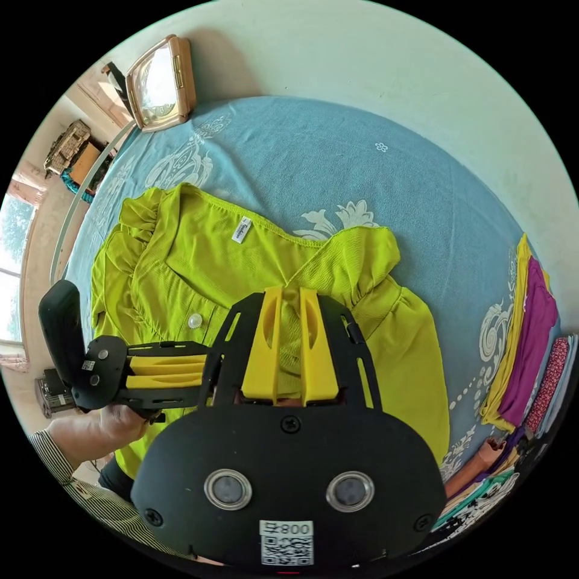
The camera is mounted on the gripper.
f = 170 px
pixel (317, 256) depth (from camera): 159 mm
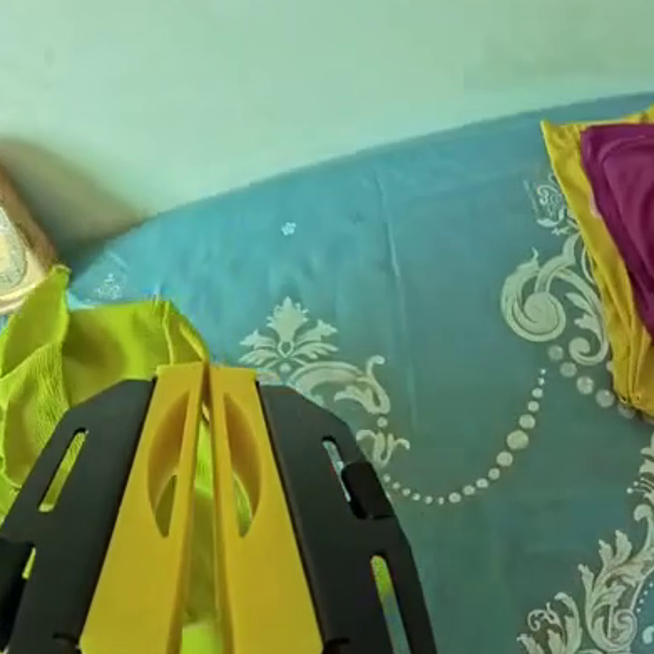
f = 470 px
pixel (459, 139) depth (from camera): 582 mm
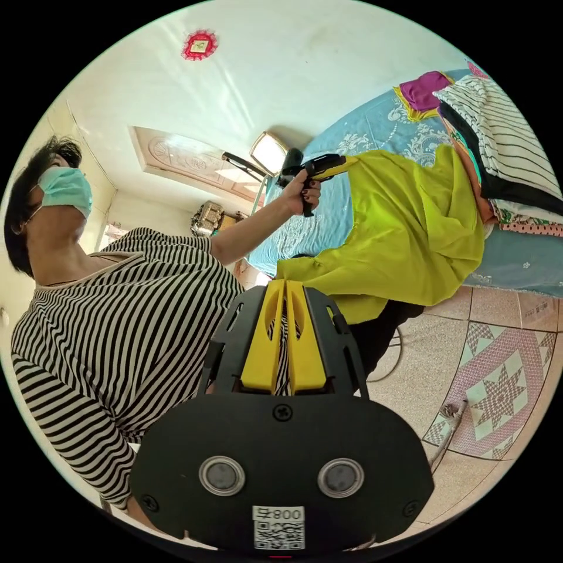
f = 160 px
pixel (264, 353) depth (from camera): 70 mm
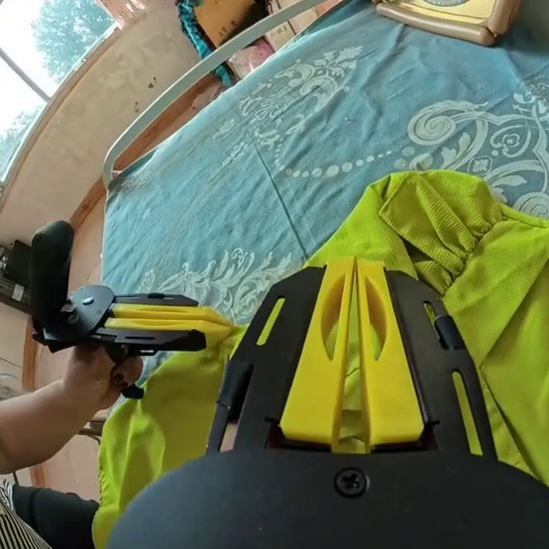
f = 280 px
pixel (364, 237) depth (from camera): 204 mm
